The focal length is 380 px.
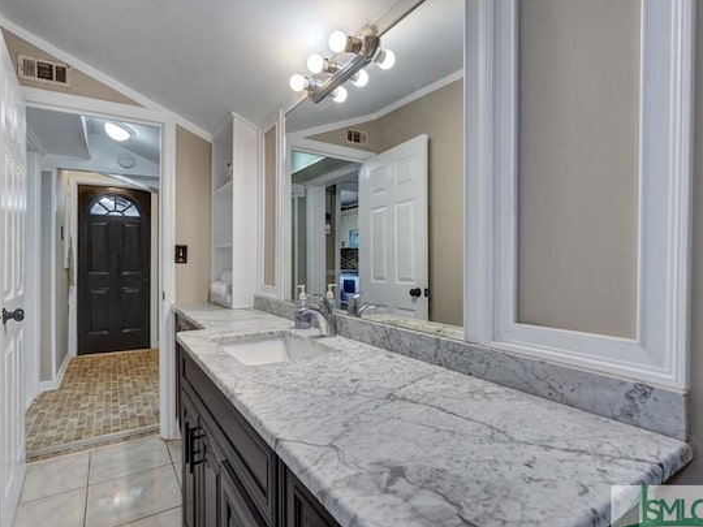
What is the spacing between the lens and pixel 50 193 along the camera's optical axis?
123 inches

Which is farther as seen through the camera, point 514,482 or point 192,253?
point 192,253

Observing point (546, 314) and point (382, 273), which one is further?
point (382, 273)

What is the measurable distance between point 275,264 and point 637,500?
1869 mm

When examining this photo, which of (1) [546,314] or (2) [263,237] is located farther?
(2) [263,237]

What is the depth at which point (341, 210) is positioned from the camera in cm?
163

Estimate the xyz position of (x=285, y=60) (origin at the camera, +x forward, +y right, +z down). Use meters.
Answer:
(1.81, -0.32, -0.98)

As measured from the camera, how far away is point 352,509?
451 millimetres

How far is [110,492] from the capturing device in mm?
1804

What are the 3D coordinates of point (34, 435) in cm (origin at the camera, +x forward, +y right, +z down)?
(232, -206, 112)

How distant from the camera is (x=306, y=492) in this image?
0.59 m

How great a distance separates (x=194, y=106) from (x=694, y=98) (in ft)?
7.95

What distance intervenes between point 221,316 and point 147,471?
957 mm

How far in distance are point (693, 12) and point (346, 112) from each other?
1.16 m

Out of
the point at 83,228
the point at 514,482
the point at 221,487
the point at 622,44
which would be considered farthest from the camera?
the point at 83,228

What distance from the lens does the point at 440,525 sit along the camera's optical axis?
42 centimetres

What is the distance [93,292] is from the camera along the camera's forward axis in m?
4.34

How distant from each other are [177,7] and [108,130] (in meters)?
2.08

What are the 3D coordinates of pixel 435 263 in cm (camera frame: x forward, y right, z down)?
(119, 26, 0)

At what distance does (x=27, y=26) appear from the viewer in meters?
1.92

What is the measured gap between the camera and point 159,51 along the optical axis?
6.28 feet

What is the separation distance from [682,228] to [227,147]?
2461mm

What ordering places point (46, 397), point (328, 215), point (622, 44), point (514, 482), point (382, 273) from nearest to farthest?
point (514, 482) → point (622, 44) → point (382, 273) → point (328, 215) → point (46, 397)
